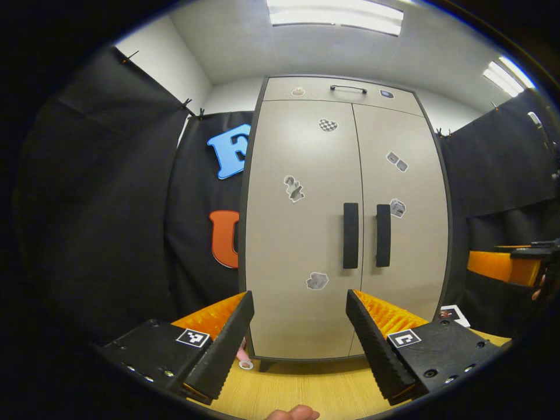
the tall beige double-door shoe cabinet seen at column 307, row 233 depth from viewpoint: 35.8 centimeters.
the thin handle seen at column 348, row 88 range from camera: 40.4 centimeters.
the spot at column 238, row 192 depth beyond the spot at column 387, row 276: 51.5 centimeters.
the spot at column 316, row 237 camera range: 35.6 centimeters.
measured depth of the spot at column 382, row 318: 8.3 centimeters.
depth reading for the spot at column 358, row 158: 37.0 centimeters.
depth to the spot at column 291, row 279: 35.0 centimeters.
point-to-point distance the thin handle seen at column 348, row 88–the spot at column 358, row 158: 27.3 centimeters.
